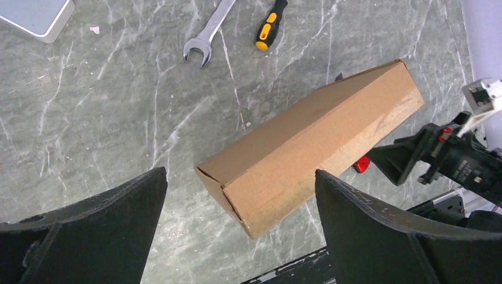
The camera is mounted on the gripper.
<question>Looking at the image, is the box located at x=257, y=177 situated on the gripper's left or right?</question>
<answer>right</answer>
<question>From fingertips to the wrench, what's the distance?</question>
<answer>around 0.309 m</answer>
<question>tool tip to the screwdriver, distance please</question>
<answer>around 0.333 m</answer>
<question>What's the approach-axis offset to the box from the fingertips?</question>
<answer>around 0.045 m</answer>
